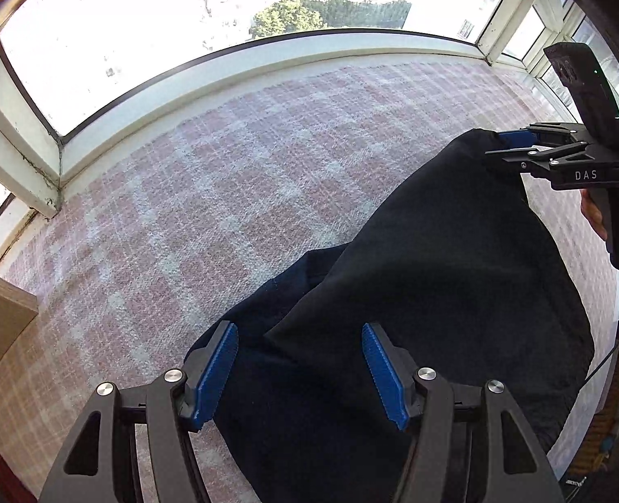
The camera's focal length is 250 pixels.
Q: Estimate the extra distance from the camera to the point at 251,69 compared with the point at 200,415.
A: 0.163 m
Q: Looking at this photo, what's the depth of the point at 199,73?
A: 0.206 m
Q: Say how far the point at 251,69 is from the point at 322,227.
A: 0.206 m
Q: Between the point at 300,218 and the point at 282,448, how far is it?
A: 0.153 m
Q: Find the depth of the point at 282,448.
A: 0.113 m
